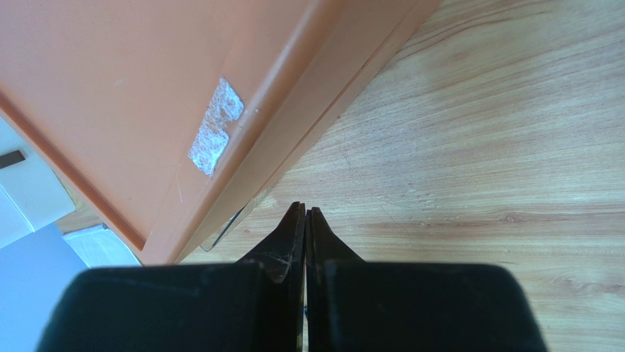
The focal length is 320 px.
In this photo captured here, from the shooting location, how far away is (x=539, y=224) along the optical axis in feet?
0.65

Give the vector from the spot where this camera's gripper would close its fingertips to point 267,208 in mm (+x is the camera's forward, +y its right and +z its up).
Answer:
(178, -42, -18)

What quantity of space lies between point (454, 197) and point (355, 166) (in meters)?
0.07

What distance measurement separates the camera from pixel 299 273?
8.0cm

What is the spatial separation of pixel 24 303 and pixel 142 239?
34.25 inches

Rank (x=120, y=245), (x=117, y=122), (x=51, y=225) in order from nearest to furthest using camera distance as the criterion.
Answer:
(x=117, y=122) → (x=120, y=245) → (x=51, y=225)

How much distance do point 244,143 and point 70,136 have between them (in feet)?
0.37

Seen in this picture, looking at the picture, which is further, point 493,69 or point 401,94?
point 401,94

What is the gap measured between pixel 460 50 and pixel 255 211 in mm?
244

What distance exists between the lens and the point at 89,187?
156mm

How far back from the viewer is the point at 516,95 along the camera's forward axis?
0.564 ft

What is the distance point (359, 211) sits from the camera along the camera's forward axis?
0.27 m

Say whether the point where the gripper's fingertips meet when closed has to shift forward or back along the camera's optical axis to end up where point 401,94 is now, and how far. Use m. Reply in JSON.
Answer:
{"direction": "forward", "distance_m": 0.054}

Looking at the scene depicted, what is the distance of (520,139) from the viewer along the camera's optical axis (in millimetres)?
181

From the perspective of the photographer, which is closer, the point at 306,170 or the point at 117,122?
the point at 117,122

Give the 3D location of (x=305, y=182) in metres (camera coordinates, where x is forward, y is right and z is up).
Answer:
(0.283, -0.003, -0.007)

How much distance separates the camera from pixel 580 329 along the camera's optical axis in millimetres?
218

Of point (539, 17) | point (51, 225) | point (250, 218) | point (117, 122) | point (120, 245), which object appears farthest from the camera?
point (51, 225)

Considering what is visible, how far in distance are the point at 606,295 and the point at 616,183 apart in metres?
0.08

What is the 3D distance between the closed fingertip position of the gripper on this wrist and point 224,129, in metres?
0.08

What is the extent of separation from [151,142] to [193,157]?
0.096 feet

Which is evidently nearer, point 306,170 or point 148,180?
point 148,180

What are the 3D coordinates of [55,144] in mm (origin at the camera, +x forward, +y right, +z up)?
(155, -126, 15)

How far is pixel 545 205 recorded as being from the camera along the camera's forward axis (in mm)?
191

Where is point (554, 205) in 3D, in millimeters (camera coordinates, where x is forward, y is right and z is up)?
(189, 149, -19)

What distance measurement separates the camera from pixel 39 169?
581 millimetres

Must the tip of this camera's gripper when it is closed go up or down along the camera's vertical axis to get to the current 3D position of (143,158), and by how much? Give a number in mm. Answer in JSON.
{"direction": "up", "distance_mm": 24}
